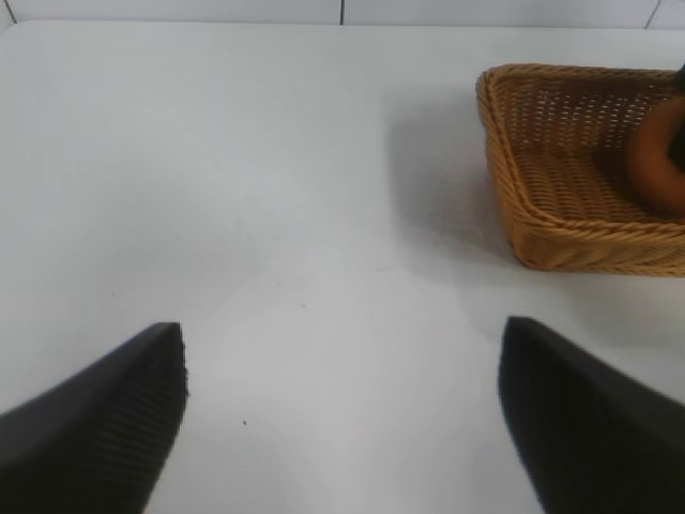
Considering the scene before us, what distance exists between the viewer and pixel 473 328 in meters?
0.41

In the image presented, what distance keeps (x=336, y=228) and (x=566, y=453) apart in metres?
0.38

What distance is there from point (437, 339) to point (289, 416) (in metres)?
0.12

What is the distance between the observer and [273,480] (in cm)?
33.3

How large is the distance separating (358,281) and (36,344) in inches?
9.16

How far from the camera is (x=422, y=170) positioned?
1.719 feet

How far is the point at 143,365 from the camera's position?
100 millimetres

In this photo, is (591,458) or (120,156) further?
(120,156)

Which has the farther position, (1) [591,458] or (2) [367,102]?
(2) [367,102]

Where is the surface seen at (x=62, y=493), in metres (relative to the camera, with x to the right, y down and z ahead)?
(-0.037, 0.033, 0.073)

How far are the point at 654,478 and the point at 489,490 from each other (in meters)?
0.30

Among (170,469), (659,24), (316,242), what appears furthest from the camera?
(659,24)

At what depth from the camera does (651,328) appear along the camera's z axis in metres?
0.42

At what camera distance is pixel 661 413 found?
79 millimetres

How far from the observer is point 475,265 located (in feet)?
1.49

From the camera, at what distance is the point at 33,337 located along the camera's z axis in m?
0.39

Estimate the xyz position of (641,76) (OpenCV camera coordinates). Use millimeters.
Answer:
(270, -153, 514)

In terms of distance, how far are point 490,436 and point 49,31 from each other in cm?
64.1

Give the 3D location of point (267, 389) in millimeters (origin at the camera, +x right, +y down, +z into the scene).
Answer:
(-55, 99, 372)

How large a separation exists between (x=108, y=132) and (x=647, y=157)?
1.595ft

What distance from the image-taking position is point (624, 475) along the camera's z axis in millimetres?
75

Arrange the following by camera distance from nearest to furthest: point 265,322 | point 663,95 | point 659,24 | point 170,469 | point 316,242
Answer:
point 170,469, point 265,322, point 316,242, point 663,95, point 659,24

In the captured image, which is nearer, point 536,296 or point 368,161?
point 536,296
